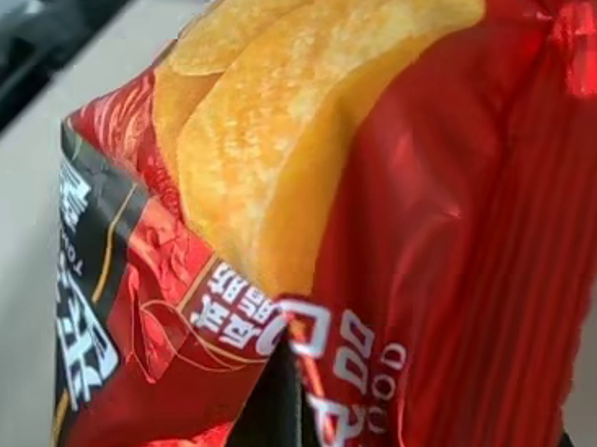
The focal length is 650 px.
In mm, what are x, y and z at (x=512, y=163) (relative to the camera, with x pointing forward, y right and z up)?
(61, 20, 6)

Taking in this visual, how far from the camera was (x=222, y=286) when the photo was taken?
89mm

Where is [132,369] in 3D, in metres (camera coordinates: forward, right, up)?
(0.105, -0.027, -0.024)

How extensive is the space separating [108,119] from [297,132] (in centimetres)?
5.8

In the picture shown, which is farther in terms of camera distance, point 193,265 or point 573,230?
point 193,265

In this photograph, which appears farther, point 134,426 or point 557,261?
point 134,426

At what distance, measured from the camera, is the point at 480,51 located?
2.53 inches

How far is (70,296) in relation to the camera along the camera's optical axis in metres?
0.119

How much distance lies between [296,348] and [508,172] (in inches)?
1.03

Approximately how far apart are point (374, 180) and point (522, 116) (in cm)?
1.6

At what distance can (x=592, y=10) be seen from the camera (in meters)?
0.065

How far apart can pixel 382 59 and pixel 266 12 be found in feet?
0.081

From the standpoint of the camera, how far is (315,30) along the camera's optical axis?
72mm

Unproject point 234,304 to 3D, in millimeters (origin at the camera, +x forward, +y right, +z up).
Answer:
(89, -9, -11)

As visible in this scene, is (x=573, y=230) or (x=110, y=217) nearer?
(x=573, y=230)

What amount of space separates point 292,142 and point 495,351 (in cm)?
2.7

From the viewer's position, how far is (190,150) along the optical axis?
0.076m

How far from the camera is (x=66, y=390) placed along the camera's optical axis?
11.9 cm

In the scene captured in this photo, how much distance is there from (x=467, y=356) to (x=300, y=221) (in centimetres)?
2.0

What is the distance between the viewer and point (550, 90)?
2.51 inches

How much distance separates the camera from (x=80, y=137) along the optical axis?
4.71 inches
